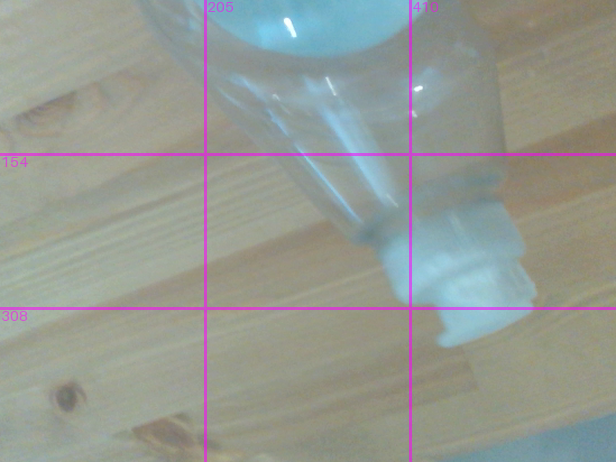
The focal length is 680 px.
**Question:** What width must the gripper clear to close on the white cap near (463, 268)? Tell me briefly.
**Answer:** 69 millimetres

